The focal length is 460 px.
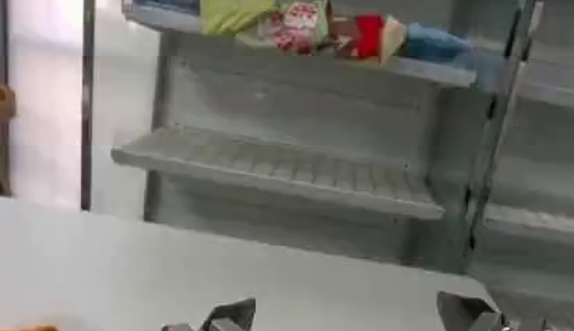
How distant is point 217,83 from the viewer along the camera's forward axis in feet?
5.192

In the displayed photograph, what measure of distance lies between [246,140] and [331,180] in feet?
1.346

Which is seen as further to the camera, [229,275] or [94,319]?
[229,275]

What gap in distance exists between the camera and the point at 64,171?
1.979 meters

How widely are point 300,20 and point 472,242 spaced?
688 mm

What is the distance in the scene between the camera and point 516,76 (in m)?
1.007

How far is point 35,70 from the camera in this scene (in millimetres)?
1908

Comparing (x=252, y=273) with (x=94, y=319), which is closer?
(x=94, y=319)

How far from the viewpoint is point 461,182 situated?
1143 mm

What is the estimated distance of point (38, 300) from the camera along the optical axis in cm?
47.6

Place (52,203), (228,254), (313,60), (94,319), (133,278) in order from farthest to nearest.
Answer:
(52,203) → (313,60) → (228,254) → (133,278) → (94,319)

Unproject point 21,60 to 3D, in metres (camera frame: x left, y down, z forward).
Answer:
(0.995, -0.389, 1.905)

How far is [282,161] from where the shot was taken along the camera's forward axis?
1.422 m

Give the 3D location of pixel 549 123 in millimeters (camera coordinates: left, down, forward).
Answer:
(-773, -126, 1298)

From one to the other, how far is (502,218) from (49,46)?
1717 millimetres

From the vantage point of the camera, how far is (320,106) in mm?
1556

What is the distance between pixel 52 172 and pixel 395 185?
1414 millimetres

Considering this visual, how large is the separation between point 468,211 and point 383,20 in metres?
0.512

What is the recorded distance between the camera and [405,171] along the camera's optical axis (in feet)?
5.076

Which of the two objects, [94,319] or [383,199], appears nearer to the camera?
[94,319]

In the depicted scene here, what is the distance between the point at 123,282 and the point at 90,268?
4.9 centimetres

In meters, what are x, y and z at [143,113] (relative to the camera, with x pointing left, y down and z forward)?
(0.436, -0.154, 1.498)

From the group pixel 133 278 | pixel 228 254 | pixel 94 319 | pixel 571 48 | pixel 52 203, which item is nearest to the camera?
pixel 94 319
